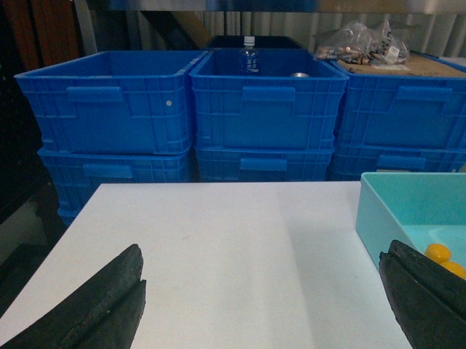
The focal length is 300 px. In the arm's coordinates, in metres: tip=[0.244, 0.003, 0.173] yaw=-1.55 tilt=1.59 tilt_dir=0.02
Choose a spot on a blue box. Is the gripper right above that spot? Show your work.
Blue box: pixel (382, 211)
Spot straight below the gripper: below the picture
Error right in the picture ~ 0.181 m
Error up in the picture ~ 0.242 m
Picture right, in the arm's axes = (cos(yaw), sin(yaw)) = (cos(-1.55), sin(-1.55)) = (0.021, -1.000)
Picture up, in the arm's axes = (-sin(yaw), cos(yaw)) = (1.000, 0.021)
Move = error right * picture right + error up * picture up = 0.181 * (0.021, -1.000) + 0.242 * (1.000, 0.021) = (0.246, -0.176) m
Target = tip + move = (0.244, 0.003) + (0.246, -0.176) = (0.490, -0.173) m
Length of the move = sqrt(0.246**2 + (-0.176)**2) = 0.302 m
Lined up (within 0.02 m)? 0.302 >= 0.02, so no
